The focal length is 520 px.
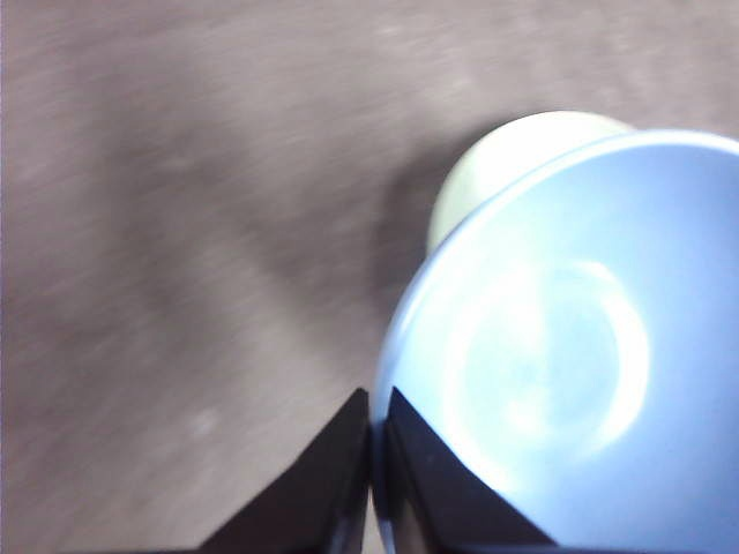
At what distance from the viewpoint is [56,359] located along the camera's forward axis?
24.8 centimetres

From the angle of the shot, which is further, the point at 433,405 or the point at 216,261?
the point at 216,261

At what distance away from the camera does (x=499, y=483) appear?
16.1 cm

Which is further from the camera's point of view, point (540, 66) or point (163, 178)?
point (540, 66)

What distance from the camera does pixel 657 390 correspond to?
0.169 m

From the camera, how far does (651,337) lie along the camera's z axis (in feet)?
0.554

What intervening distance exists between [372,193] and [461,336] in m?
0.167

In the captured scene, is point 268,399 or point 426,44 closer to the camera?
point 268,399

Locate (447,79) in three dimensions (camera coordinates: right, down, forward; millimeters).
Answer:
(45, -129, 340)

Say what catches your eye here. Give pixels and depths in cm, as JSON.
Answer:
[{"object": "blue bowl", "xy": [577, 369], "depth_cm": 17.0}]

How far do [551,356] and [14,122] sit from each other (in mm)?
282

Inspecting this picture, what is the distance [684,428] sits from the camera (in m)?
0.164

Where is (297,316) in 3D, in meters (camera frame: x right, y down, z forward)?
(-0.043, 0.021, 0.280)

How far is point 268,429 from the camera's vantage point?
0.262 m

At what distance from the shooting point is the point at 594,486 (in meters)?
0.164

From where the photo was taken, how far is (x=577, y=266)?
0.163 meters

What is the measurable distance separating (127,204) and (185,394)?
0.336 feet
